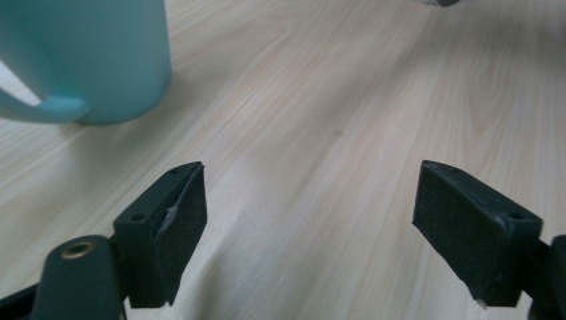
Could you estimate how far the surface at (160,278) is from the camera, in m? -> ~0.064 m
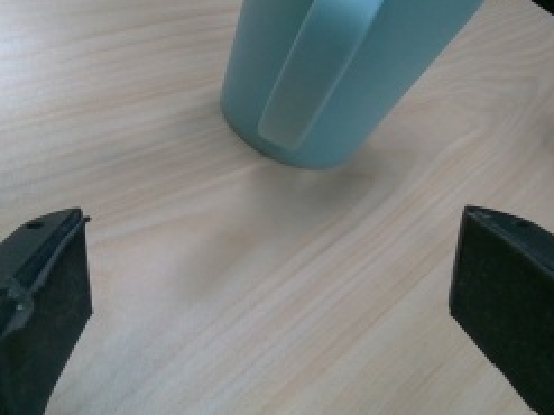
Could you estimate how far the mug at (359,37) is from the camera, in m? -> ~0.133 m
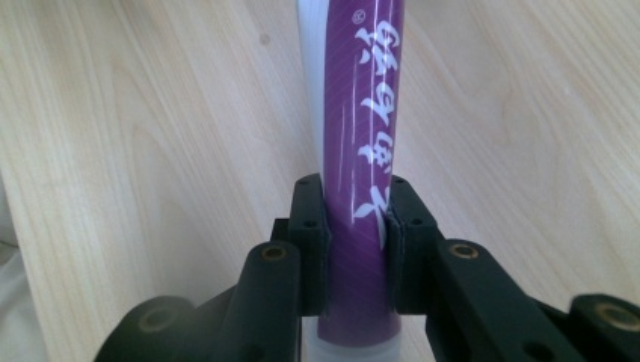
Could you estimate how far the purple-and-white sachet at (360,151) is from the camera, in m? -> ~0.077 m
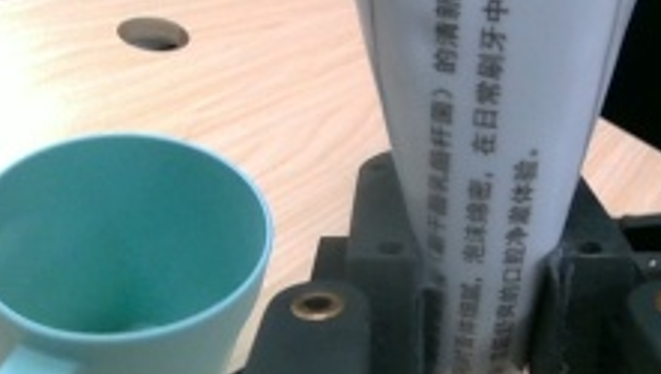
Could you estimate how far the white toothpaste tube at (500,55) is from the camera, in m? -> ~0.063 m
